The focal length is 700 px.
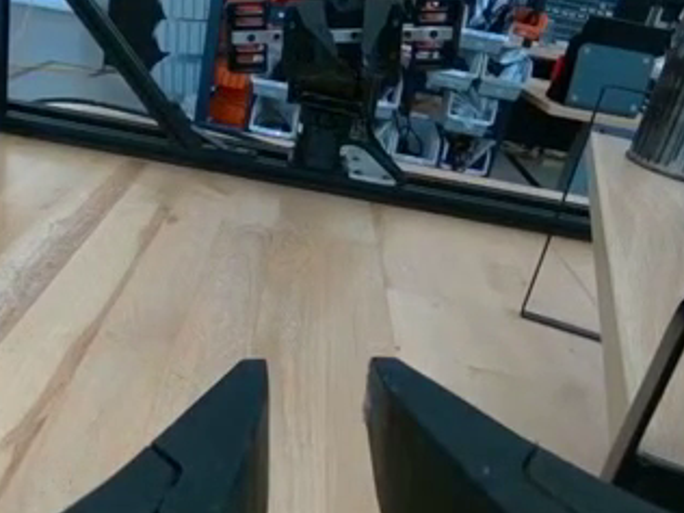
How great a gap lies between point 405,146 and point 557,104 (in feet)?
1.533

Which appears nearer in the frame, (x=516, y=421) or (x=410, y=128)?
(x=516, y=421)

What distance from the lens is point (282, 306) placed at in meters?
0.497

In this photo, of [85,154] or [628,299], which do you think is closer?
[628,299]

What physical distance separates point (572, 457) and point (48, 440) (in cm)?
28.1

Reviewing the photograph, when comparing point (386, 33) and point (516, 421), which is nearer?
point (516, 421)

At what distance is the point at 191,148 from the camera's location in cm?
72.7

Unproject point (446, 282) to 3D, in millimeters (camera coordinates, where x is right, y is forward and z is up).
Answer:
(84, 597, -22)

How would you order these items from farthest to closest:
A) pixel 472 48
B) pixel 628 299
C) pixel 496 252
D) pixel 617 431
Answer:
pixel 472 48
pixel 496 252
pixel 628 299
pixel 617 431

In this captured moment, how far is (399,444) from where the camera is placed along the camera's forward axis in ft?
0.292

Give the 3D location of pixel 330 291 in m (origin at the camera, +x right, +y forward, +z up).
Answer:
(-0.011, 0.536, -0.026)

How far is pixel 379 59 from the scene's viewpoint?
548 mm

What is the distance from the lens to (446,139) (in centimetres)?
231.6

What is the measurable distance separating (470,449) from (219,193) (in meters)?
0.628

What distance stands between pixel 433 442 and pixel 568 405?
0.408 meters

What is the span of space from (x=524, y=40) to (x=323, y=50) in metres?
1.815

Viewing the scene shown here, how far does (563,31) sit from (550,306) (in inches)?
81.60

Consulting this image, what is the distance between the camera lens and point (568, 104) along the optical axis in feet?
7.195

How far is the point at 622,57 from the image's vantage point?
2156mm

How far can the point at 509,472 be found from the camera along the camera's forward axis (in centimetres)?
7.1

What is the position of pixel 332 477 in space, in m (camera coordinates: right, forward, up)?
(-0.006, 0.345, -0.108)

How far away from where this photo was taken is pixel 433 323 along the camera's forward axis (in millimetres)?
524

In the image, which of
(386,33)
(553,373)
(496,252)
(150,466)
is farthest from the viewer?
(496,252)
